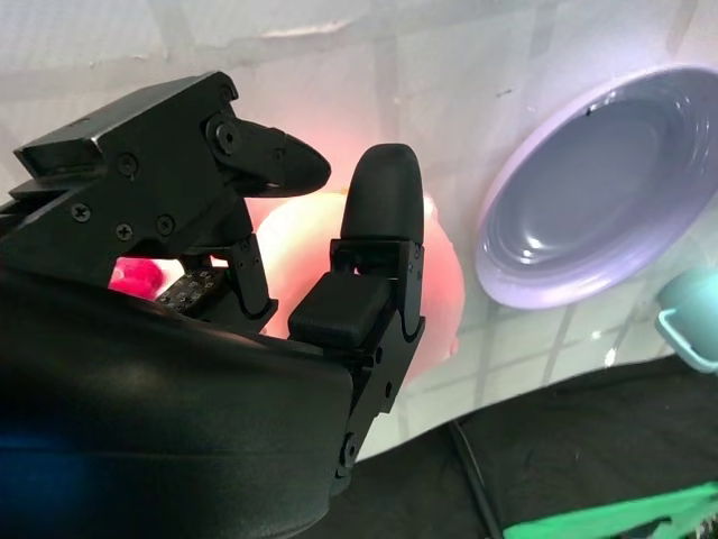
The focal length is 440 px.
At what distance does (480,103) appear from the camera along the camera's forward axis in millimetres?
257

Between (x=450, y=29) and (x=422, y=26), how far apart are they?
0.016 metres

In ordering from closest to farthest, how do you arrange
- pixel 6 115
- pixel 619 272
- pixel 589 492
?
pixel 6 115 → pixel 619 272 → pixel 589 492

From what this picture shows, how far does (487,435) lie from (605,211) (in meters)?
0.559

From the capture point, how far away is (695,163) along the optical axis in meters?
0.300

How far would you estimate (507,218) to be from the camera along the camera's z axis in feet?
1.024

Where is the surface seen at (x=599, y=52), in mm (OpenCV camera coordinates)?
(140, -130, 258)

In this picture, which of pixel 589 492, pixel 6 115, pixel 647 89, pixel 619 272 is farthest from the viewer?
pixel 589 492

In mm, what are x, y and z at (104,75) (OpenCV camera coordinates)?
(-112, -85, 190)

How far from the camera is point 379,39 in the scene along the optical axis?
0.216 metres

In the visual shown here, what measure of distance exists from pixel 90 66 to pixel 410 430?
1.507 feet

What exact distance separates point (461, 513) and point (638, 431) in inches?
13.51

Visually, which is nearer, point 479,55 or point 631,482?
point 479,55

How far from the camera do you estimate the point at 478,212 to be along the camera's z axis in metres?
0.314

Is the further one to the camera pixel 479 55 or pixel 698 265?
pixel 698 265

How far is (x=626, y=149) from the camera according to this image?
30.1cm

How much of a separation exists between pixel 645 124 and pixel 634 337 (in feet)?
1.053

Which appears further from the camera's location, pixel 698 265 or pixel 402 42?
pixel 698 265

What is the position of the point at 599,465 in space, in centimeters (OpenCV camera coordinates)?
(40.1, 32.6, 74.0)

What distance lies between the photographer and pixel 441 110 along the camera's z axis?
252mm

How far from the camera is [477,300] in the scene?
382mm

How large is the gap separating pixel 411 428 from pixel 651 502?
1.644ft

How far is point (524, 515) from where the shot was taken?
711mm
